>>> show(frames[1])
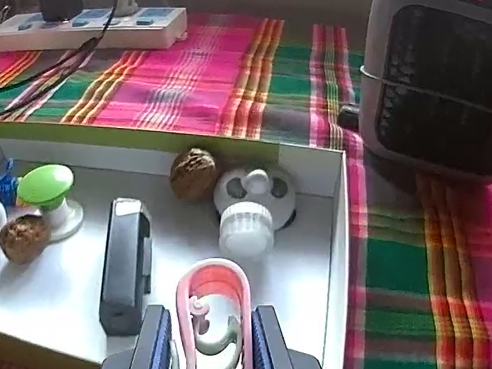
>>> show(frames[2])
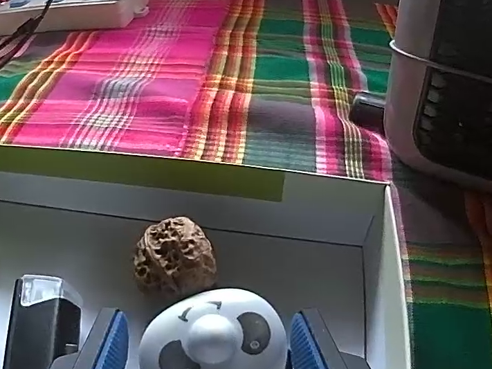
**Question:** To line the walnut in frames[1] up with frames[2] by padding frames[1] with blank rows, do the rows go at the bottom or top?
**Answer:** top

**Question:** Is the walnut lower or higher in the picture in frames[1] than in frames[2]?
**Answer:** higher

